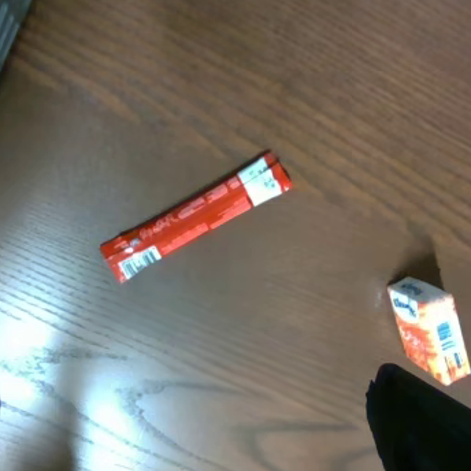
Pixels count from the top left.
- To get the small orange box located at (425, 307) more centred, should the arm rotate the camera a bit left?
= no
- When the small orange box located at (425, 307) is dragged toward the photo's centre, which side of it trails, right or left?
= right
